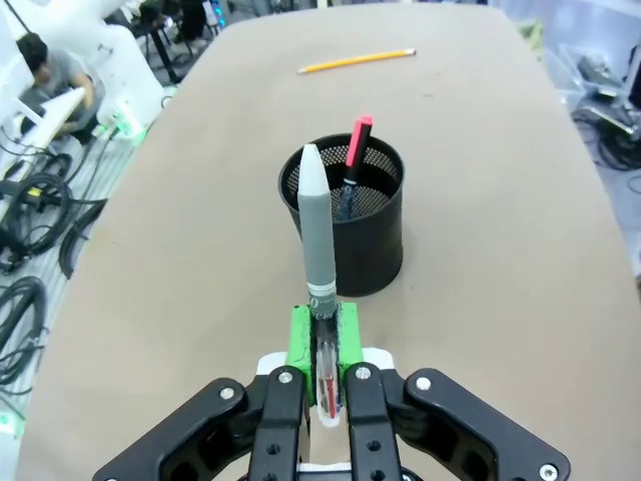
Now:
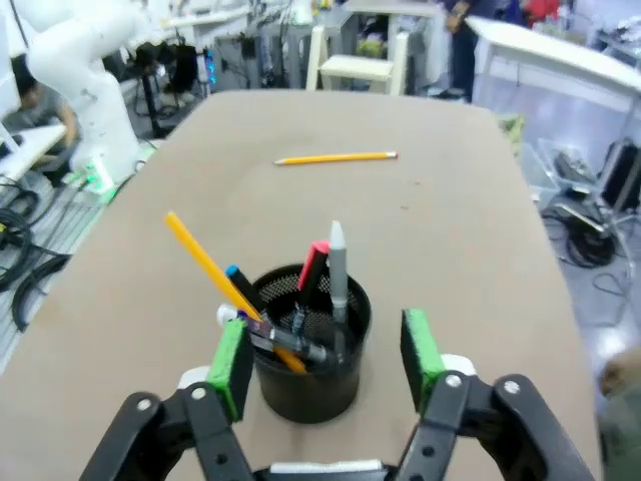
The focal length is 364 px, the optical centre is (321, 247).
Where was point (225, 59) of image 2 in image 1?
[232, 1]
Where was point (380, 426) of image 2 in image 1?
[427, 291]
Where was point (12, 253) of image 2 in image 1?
[52, 212]
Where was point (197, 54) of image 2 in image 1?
[202, 1]
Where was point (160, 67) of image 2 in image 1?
[167, 19]
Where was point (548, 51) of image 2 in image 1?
out of view
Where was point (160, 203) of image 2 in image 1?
[192, 126]
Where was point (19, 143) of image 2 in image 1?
[41, 114]
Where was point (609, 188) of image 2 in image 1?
[635, 91]
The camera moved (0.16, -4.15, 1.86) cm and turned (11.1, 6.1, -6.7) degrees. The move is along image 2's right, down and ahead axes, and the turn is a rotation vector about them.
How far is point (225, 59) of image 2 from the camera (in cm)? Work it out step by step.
In image 1: (232, 1)
Lens distortion: too large to triangulate
Depth: about 260.5 cm
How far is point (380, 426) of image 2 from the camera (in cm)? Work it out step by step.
In image 1: (427, 291)
Lens distortion: too large to triangulate
Depth: about 25.6 cm
